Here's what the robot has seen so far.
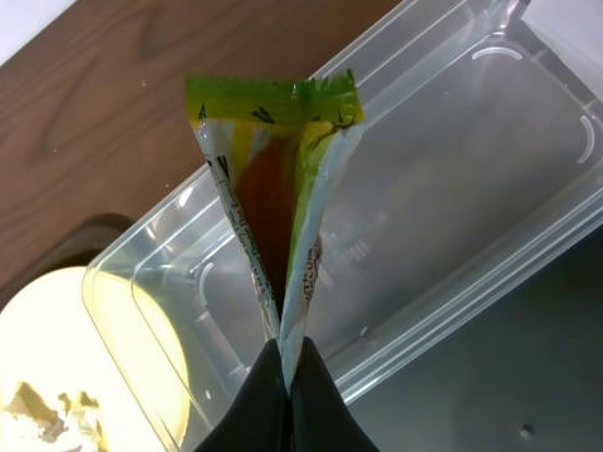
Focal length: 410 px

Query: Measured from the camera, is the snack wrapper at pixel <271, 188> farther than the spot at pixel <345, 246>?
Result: no
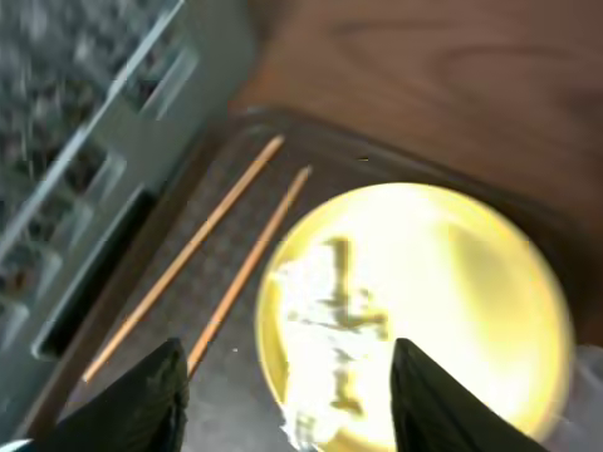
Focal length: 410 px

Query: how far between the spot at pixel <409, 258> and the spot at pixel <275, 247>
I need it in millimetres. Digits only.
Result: 96
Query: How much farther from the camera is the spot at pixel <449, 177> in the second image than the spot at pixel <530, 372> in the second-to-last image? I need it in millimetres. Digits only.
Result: 42
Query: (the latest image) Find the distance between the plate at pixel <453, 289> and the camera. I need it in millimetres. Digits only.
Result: 271
